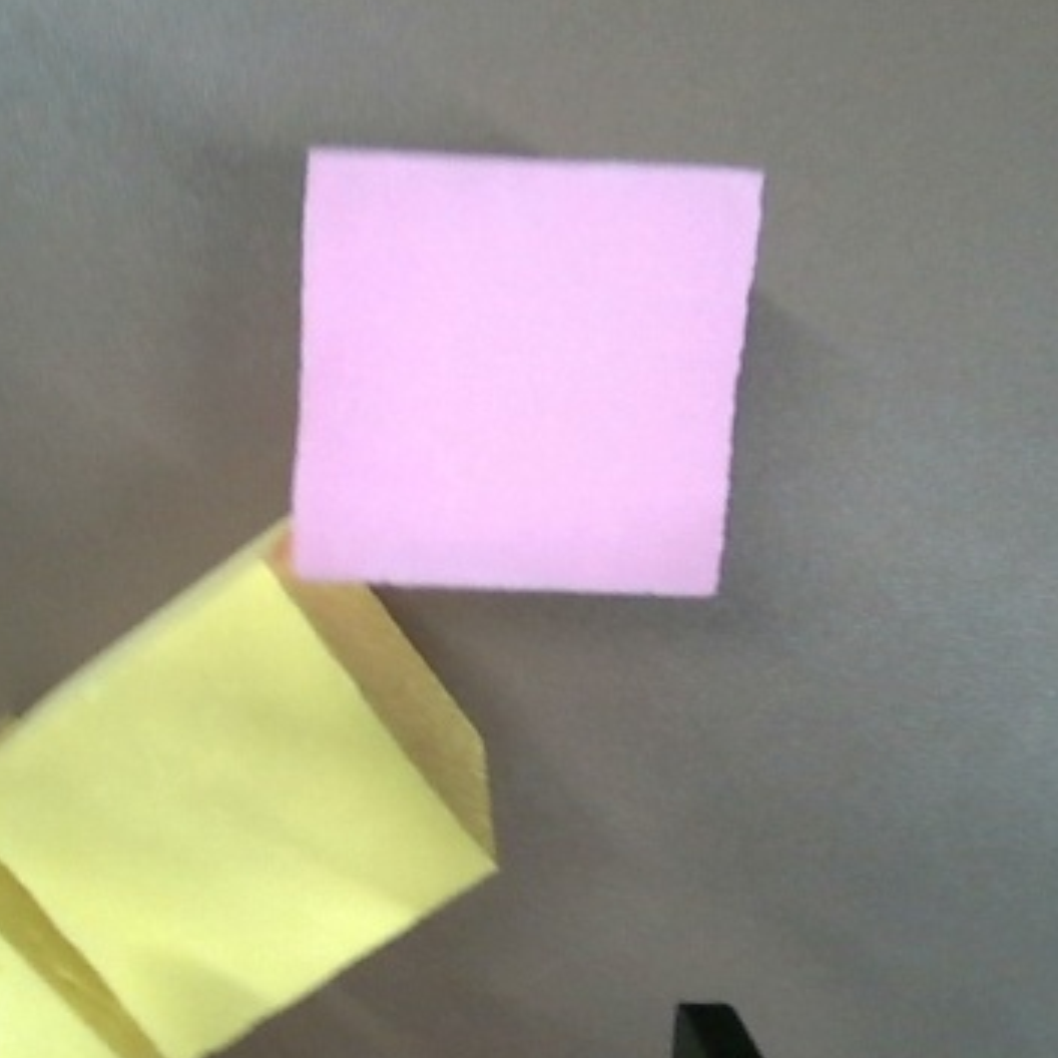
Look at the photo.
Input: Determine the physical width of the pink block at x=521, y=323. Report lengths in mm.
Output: 60 mm
